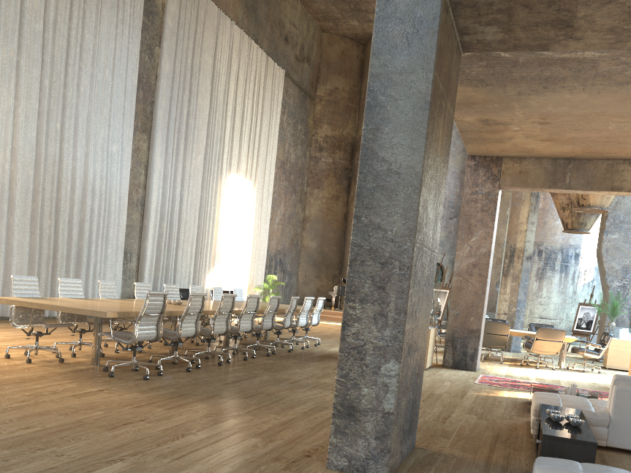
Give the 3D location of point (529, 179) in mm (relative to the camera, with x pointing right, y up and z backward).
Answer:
(3718, 965, -11574)

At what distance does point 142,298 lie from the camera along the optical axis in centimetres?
1037

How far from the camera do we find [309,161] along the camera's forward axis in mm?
27594

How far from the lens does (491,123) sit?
9709mm

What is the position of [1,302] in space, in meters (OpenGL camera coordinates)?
(-3.61, -0.75, -7.29)

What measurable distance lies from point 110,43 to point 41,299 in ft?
27.7

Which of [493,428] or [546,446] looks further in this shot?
[493,428]

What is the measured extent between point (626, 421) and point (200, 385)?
14.5 feet

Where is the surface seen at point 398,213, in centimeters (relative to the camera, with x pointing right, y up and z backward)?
(55, 14, -440)

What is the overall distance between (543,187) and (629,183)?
52.4 inches

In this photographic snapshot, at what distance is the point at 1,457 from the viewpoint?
3.86 meters

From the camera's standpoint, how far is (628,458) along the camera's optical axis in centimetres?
570

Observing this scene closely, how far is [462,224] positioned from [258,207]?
1171cm

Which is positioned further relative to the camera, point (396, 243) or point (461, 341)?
point (461, 341)

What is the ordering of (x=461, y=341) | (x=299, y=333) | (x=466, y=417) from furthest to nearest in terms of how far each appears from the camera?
(x=299, y=333) > (x=461, y=341) > (x=466, y=417)

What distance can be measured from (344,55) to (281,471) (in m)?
25.7

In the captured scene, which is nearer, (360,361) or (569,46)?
(360,361)

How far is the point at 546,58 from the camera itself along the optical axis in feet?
23.2

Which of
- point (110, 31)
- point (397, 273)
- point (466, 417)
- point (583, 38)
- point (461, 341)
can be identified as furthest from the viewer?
point (110, 31)

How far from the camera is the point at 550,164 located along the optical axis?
37.7 ft

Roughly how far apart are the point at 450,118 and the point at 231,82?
1562 centimetres

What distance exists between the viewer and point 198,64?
18275 millimetres

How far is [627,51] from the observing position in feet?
22.0
